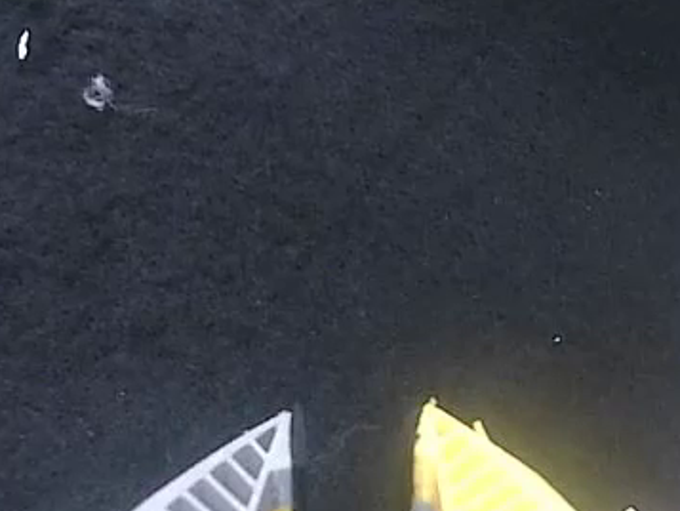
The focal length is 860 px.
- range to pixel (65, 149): 8.0 inches
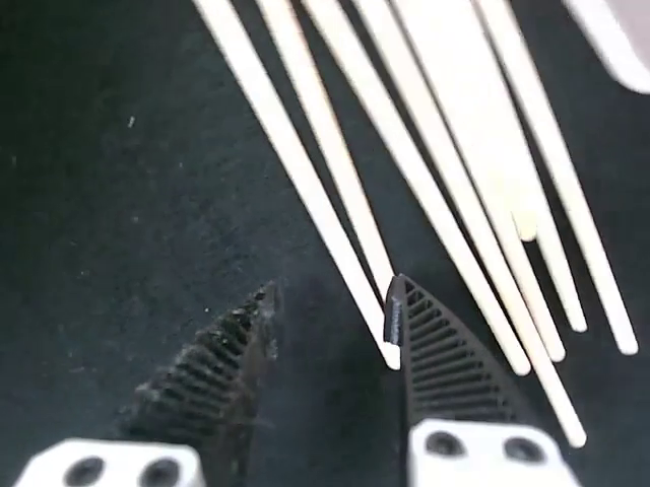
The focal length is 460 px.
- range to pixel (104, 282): 5.1 inches
